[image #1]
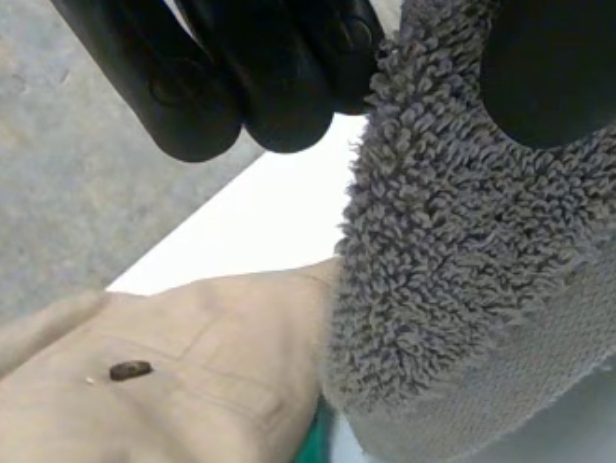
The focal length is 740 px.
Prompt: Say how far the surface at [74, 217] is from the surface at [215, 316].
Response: Looks like 31.0 cm.

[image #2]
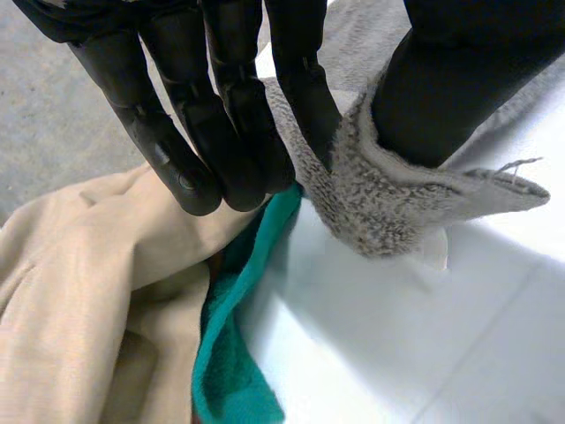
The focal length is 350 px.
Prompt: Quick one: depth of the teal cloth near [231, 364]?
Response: Roughly 18.4 cm from the viewpoint.

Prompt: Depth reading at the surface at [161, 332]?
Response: About 16.9 cm from the camera.

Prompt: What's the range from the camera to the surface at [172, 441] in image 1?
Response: Somewhere near 24.2 cm.

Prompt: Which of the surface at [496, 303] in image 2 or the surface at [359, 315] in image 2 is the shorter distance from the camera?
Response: The surface at [496, 303] in image 2 is closer.

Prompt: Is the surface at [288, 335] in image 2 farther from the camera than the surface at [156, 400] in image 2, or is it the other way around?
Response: The surface at [288, 335] in image 2 is deeper.

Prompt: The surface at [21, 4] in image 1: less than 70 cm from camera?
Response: Yep.

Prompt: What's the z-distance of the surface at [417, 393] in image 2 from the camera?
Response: 13.1 cm, roughly.

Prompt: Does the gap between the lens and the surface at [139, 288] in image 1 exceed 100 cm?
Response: Nope.

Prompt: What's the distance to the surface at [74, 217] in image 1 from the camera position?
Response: Somewhere near 59.0 cm.

